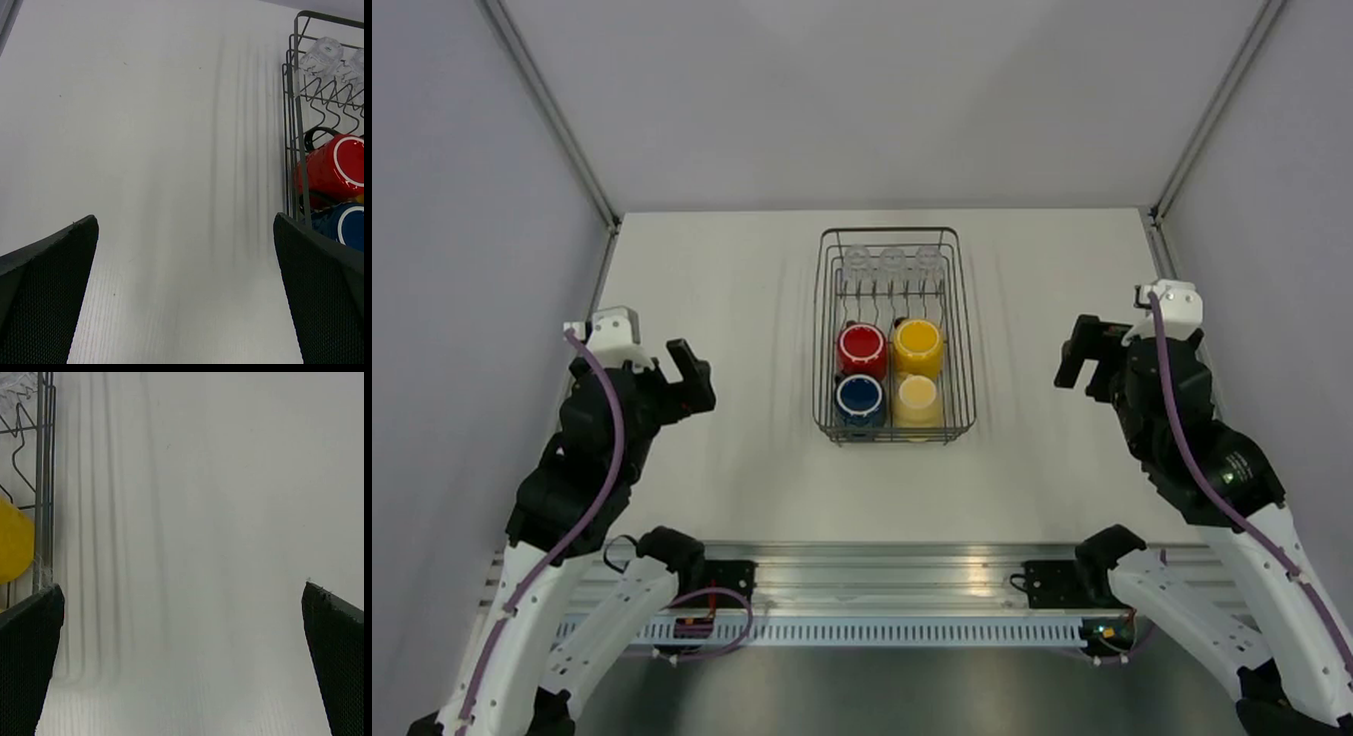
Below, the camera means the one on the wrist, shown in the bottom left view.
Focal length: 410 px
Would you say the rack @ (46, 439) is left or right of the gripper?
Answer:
left
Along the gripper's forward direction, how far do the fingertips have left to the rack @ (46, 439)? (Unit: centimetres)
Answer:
33.4cm
